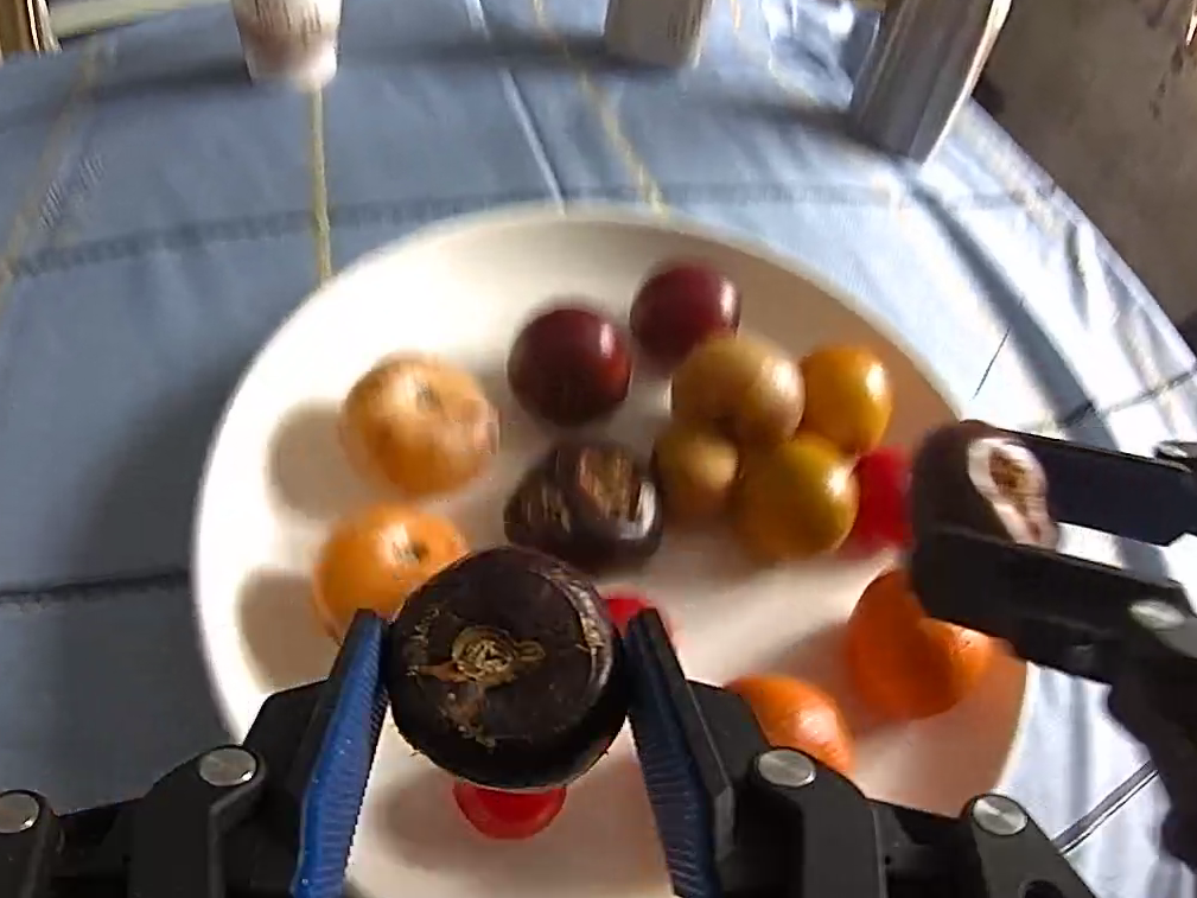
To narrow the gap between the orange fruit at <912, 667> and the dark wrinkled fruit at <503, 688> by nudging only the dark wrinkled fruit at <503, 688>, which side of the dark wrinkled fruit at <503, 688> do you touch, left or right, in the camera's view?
left
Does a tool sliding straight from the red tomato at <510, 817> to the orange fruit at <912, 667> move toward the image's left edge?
no
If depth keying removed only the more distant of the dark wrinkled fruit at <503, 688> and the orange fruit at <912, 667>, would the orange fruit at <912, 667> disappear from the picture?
yes
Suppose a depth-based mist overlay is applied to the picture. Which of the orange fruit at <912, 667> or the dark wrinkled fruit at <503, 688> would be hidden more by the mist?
the orange fruit
